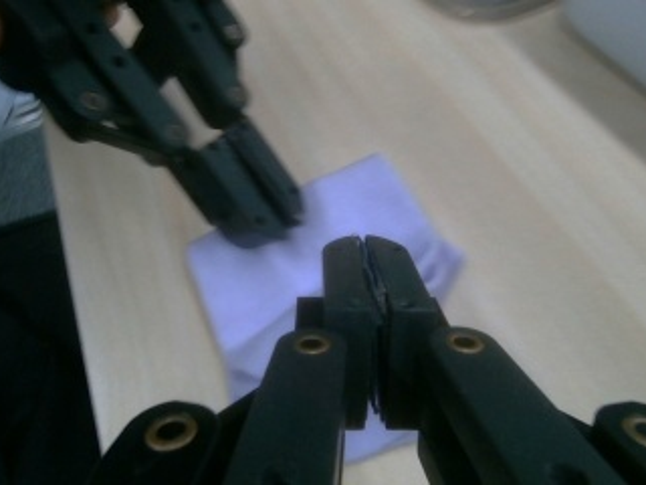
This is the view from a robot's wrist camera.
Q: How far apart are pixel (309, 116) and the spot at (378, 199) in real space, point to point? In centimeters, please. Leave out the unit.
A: 5.9
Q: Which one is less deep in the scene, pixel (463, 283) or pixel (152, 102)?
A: pixel (152, 102)
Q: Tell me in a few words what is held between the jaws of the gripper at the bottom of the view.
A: Nothing, the jaws look closed and empty.
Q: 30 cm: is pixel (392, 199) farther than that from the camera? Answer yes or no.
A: No
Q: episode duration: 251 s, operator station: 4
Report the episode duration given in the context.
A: 251 s
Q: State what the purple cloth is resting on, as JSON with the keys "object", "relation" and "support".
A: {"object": "purple cloth", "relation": "on", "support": "light wooden surface"}
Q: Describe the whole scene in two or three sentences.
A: Two black robot grippers reach over a pale wood-grain surface, one from the bottom of the view and one from the upper left. A light purple piece of fabric lies beneath them. Parts of other pale or grey objects show at the upper right, and a dark area lies beyond the surface's edge at the left.
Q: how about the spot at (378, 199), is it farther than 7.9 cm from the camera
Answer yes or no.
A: Yes
